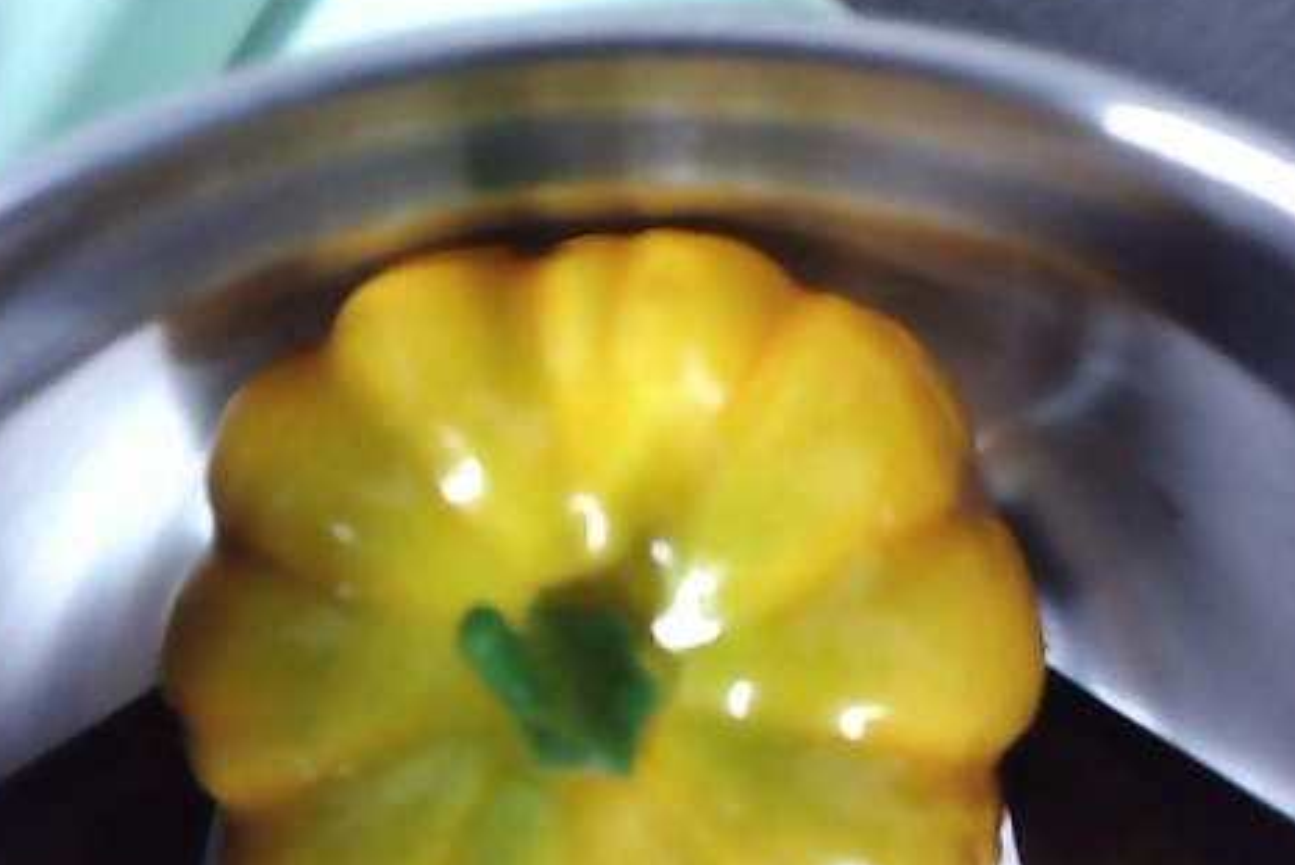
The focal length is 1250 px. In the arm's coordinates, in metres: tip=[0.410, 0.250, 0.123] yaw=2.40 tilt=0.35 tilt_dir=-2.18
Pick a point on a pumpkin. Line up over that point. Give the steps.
Pumpkin: at (598, 657)
Where the gripper would land: (615, 700)
Error right in the picture ≈ 0.000 m
Error up in the picture ≈ 0.012 m
Picture right, in the arm's axes = (cos(yaw), sin(yaw)) = (cos(2.40), sin(2.40)) = (-0.737, 0.675)
Picture up, in the arm's axes = (-sin(yaw), cos(yaw)) = (-0.675, -0.737)
Move = error right × picture right + error up × picture up = 0.000 × (-0.737, 0.675) + 0.012 × (-0.675, -0.737) = (-0.008, -0.009) m
New position = tip + move = (0.410, 0.250) + (-0.008, -0.009) = (0.402, 0.241) m
Length of the move = √((-0.008)² + (-0.009)²) = 0.012 m
Lined up before the move (within 0.02 m)? 0.012 < 0.02, so yes
